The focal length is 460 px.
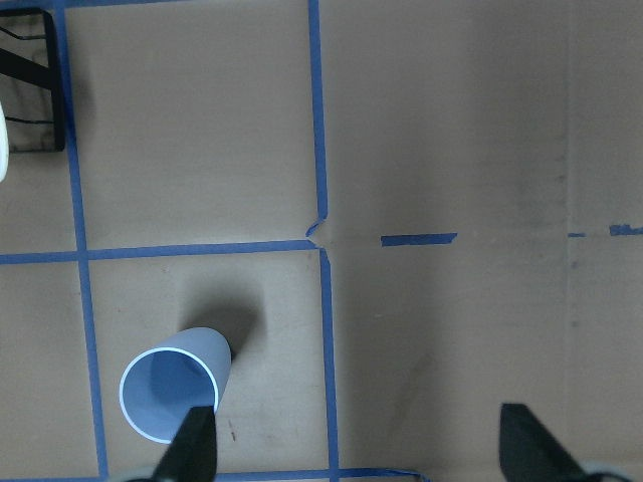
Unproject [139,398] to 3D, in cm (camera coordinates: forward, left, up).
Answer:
(39.4, 15.8, -13.4)

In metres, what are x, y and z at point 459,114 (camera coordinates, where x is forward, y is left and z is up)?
(0.444, -0.128, 0.120)

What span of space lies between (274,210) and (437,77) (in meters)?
0.200

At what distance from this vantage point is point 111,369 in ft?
1.557

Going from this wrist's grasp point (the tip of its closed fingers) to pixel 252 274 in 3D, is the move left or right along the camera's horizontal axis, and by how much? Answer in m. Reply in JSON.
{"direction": "left", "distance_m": 0.085}

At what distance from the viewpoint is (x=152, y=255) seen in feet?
1.514

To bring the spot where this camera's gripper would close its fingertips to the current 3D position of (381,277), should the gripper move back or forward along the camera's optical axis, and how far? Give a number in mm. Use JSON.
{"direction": "forward", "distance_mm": 300}

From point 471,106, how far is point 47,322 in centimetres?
47.1

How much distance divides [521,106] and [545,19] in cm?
8.2

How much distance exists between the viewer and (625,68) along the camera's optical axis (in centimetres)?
43.7

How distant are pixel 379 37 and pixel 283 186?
0.166 metres

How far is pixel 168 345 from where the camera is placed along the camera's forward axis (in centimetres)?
37.3

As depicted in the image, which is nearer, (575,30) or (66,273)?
(575,30)

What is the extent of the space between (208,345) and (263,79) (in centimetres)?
25.2

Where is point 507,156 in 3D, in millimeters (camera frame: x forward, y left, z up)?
(447, -175, 81)

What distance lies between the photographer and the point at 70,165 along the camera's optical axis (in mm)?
453

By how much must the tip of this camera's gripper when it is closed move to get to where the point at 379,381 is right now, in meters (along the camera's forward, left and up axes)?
(0.311, -0.042, -0.084)

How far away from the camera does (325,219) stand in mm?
455

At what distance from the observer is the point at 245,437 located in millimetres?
480

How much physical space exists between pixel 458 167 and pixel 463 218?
5.0 centimetres

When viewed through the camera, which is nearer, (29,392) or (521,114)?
(521,114)

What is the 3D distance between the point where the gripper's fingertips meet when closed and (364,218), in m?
0.306

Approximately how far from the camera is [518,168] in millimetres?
448

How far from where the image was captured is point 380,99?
443 millimetres
